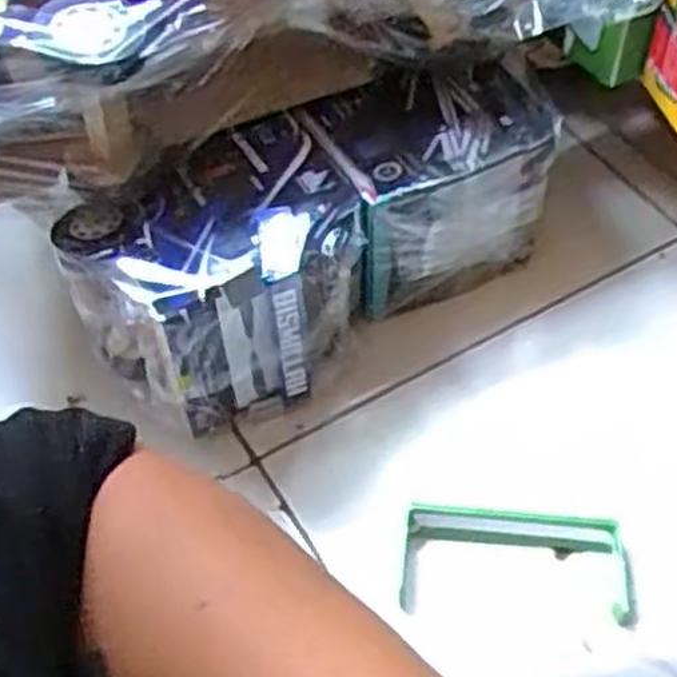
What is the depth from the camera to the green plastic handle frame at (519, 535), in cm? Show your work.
Opposite edges: (403, 558), (632, 573)
Physical span parallel to the image plane ~ 14.9 cm
Span in the image = sqrt((632 - 403)**2 + (573 - 558)**2) = 229 px
Focal length ~ 970 px
Distance = focal length * physical span / span in the image = 970 * 14.9 / 229 = 63.1 cm
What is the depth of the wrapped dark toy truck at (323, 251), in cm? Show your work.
Opposite edges: (99, 348), (558, 113)
Physical span parallel to the image plane ~ 36.8 cm
Span in the image = sqrt((558 - 99)**2 + (348 - 113)**2) = 516 px
Distance = focal length * physical span / span in the image = 970 * 36.8 / 516 = 69.2 cm
